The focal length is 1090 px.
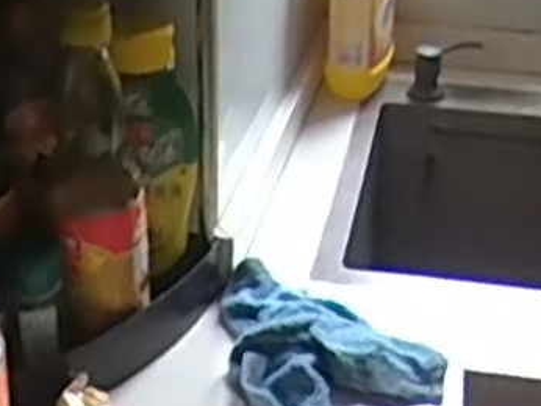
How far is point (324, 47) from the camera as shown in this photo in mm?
1149

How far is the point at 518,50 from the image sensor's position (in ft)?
3.967

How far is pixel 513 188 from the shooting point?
120.9 centimetres

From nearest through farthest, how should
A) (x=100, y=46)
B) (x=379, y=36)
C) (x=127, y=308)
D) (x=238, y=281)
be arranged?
1. (x=100, y=46)
2. (x=127, y=308)
3. (x=238, y=281)
4. (x=379, y=36)

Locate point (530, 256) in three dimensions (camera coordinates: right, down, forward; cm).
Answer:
(30.4, 6.3, 126.5)

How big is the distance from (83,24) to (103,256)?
0.504 feet

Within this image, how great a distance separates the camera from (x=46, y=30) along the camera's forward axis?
71.1 cm

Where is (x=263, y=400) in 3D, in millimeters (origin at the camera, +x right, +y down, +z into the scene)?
(-4, 129, 720)

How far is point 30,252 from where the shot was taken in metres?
0.694

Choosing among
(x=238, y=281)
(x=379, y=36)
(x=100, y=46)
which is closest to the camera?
(x=100, y=46)

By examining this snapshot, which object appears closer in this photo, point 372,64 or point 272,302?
point 272,302

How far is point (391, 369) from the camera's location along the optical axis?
73.8 centimetres

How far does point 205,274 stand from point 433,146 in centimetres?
42.5

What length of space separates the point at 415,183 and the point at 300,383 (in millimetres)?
536

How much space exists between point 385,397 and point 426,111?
497mm

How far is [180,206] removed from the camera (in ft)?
2.572

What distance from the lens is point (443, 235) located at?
1.263 m

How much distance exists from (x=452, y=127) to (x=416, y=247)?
0.176 meters

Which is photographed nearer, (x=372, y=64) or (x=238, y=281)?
(x=238, y=281)

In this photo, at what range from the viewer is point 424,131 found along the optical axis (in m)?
1.175

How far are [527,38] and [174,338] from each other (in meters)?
0.624

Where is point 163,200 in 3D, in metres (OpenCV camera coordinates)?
(-0.075, -0.002, 0.770)

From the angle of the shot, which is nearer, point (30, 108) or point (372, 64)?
point (30, 108)
